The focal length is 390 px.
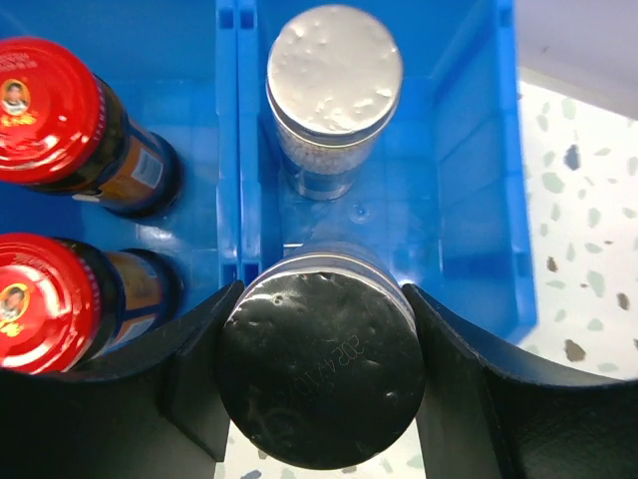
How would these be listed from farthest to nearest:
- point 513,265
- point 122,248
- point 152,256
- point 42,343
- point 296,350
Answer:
point 122,248 → point 152,256 → point 513,265 → point 42,343 → point 296,350

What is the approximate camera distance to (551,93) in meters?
0.328

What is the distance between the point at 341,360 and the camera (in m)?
0.097

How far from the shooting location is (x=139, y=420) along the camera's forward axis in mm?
67

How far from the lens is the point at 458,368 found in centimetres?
8.1

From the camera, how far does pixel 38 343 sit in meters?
0.163

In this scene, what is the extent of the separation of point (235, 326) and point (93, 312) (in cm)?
10.4

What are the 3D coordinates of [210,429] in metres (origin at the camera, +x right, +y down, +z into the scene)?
(-0.031, 0.049, 0.105)

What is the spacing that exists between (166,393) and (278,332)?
29 mm

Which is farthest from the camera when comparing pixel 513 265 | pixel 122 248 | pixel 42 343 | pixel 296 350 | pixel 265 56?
pixel 122 248

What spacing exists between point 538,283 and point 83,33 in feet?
1.224

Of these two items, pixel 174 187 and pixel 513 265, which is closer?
pixel 513 265

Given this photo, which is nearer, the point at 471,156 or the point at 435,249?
the point at 471,156

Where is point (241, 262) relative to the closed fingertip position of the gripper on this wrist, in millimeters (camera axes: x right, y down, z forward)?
(-41, -9, 46)

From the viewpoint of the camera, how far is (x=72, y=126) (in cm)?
16.9

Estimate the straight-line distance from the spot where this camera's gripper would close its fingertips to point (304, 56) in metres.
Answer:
0.096

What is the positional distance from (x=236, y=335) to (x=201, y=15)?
217mm

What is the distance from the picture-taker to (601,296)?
316 millimetres

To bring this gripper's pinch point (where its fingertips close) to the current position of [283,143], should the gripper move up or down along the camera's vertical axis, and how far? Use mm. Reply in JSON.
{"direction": "up", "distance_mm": 70}

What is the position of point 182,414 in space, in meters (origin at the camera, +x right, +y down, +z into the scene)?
(-0.032, 0.037, 0.086)

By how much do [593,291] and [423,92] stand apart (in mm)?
214

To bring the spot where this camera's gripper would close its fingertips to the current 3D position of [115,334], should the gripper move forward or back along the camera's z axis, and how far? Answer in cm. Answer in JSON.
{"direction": "forward", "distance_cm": 4.7}

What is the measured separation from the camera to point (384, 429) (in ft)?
0.319

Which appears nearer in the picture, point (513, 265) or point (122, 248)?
point (513, 265)

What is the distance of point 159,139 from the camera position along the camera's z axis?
26.9cm

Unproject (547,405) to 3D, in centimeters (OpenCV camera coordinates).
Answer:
(2.7, 2.0, 4.8)

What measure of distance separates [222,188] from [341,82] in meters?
0.079
